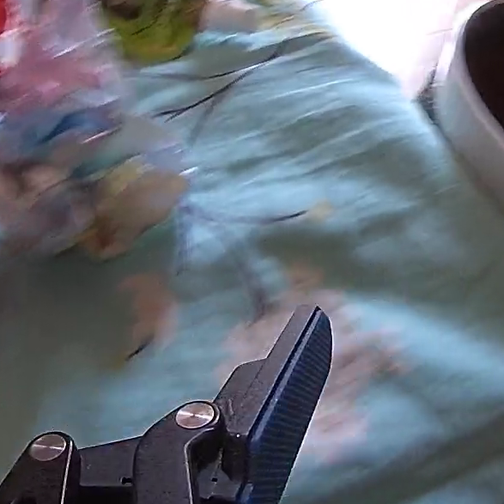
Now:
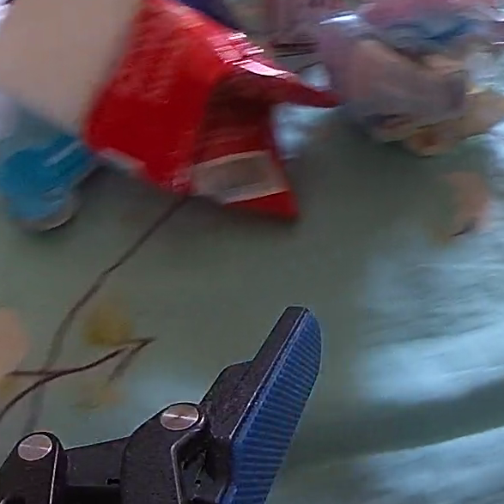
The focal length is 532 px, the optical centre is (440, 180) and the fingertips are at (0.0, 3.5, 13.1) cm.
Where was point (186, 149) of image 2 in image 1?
out of view
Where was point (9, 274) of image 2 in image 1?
out of view
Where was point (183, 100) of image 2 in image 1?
out of view
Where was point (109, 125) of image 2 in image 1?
out of view
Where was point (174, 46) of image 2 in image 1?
out of view
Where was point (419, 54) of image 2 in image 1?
[23, 169]
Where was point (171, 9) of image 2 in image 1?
out of view
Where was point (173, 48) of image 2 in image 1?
out of view
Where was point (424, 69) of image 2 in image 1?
[24, 190]
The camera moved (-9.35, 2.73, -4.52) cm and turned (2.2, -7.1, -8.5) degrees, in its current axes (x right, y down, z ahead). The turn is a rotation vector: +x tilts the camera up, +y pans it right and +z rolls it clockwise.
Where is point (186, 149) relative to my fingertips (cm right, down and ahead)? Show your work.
Match in image 1: out of view, so can't triangulate
Depth ≈ 14.2 cm
Right of the camera ≈ -7.4 cm
Down from the camera ≈ -0.9 cm
From the fingertips = (right, down, depth) - fingertips = (-7.4, -0.9, 14.2) - (0.0, 3.5, 13.1) = (-7.4, -4.4, 1.1) cm
Between the fingers? no
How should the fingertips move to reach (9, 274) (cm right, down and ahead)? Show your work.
Match in image 1: out of view, so can't triangulate
Depth ≈ 12.7 cm
Right of the camera ≈ -13.8 cm
Down from the camera ≈ 3.0 cm
From the fingertips = (right, down, depth) - fingertips = (-13.8, 3.0, 12.7) - (0.0, 3.5, 13.1) = (-13.8, -0.5, -0.4) cm
Between the fingers? no
